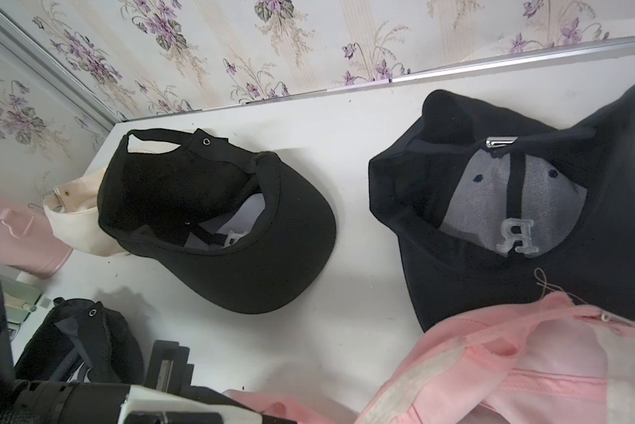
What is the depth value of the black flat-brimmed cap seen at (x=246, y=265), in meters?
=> approx. 0.349 meters
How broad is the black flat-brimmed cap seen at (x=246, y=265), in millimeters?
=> approx. 248 millimeters
